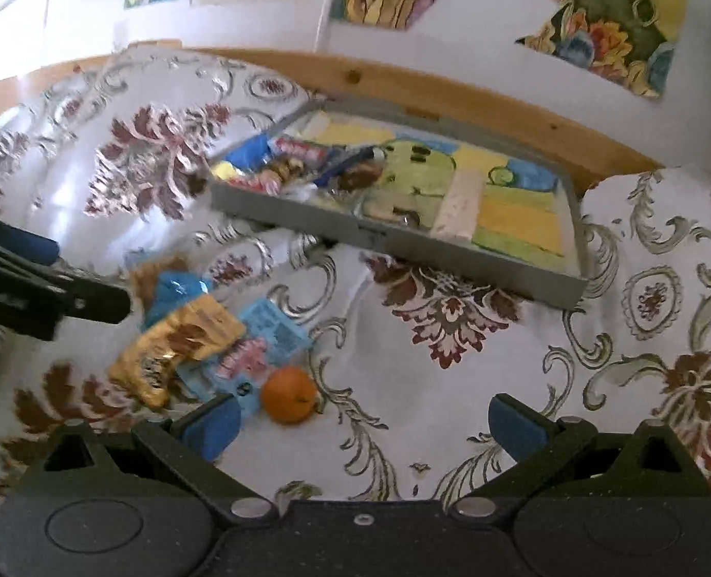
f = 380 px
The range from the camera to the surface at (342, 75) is 49.4 centimeters.
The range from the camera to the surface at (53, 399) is 20.3 centimeters.
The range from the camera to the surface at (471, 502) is 5.4 centimeters.
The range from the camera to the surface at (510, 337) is 27.2 centimeters.
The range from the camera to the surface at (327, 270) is 30.9 centimeters.
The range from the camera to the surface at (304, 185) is 35.6 centimeters.
